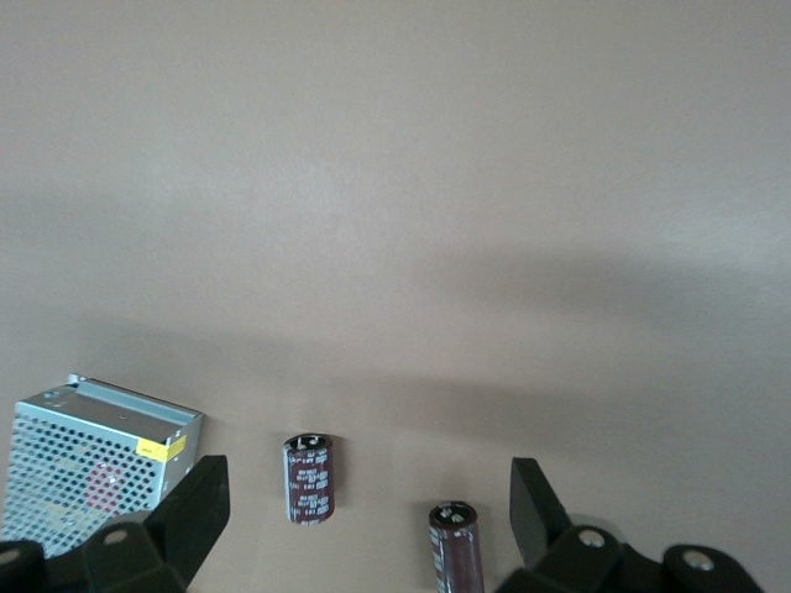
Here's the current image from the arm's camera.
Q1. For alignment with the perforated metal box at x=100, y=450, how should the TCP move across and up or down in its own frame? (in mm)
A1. Move the gripper 169 mm to the left and 37 mm down.

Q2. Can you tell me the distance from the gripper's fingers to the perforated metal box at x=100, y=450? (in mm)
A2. 209 mm away.

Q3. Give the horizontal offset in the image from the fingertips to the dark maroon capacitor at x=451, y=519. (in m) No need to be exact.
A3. 0.04 m to the right or so.

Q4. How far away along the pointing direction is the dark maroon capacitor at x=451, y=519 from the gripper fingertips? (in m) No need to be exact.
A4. 0.11 m forward.

